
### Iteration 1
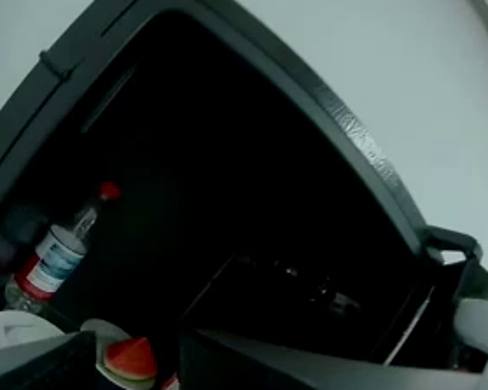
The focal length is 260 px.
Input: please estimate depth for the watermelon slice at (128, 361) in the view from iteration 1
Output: ~30.0cm

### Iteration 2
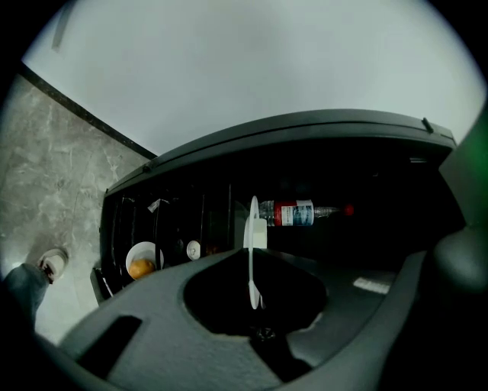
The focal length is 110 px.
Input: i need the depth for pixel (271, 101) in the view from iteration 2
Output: ~29.2cm
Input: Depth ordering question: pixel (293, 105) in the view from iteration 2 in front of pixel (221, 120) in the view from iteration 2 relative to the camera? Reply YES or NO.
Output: YES

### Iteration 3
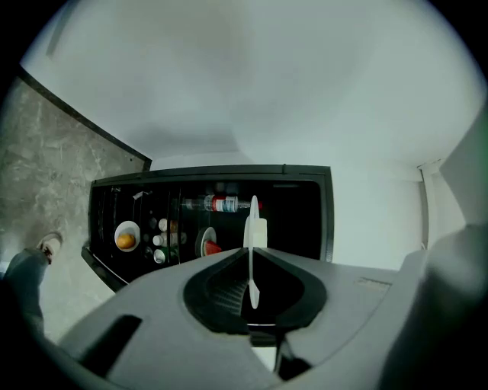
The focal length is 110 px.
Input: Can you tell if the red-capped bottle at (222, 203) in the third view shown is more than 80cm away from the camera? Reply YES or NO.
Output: NO
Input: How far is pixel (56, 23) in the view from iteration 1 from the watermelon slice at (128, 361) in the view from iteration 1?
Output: ~63.6cm
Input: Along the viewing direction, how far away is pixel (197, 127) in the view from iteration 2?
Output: ~39.6cm
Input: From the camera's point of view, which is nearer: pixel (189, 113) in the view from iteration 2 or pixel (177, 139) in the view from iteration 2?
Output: pixel (189, 113) in the view from iteration 2
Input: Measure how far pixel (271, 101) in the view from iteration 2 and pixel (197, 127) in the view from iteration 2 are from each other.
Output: ~28.8cm
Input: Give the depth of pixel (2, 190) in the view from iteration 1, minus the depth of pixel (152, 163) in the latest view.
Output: -60.2cm
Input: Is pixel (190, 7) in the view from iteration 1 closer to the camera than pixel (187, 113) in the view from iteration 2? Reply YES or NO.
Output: YES
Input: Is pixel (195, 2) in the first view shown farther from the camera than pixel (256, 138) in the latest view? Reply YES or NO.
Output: NO
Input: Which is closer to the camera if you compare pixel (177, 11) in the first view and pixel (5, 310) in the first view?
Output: pixel (177, 11) in the first view
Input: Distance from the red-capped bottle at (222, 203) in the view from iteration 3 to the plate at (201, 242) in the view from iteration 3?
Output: ~15.9cm
